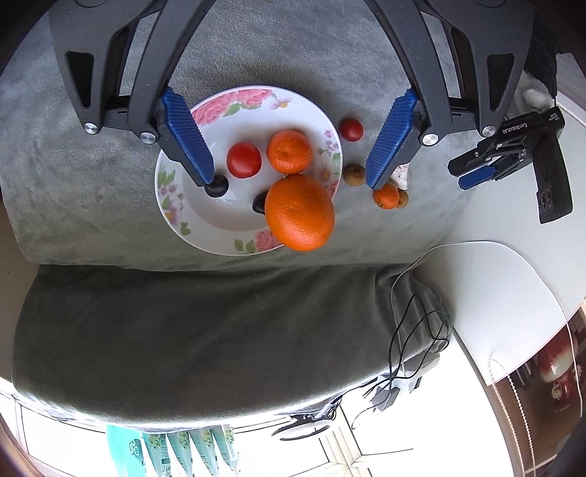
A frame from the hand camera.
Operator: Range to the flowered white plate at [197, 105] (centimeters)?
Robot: About 13.1 cm
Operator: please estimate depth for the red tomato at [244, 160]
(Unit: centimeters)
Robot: About 17.9 cm
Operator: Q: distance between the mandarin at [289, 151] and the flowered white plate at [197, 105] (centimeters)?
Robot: About 8.6 cm
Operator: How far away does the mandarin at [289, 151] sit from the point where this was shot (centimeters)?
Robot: About 18.1 cm
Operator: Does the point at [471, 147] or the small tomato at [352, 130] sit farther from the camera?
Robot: The point at [471, 147]
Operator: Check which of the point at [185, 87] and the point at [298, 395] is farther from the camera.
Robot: The point at [298, 395]
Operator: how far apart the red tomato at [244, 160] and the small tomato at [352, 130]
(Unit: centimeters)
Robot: About 11.3 cm
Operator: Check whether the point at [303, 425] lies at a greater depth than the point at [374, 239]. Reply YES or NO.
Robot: YES
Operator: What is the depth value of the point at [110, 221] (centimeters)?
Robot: About 18.9 cm
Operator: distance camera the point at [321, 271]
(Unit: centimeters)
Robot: About 40.2 cm
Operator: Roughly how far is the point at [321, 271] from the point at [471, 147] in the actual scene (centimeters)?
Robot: About 37.6 cm
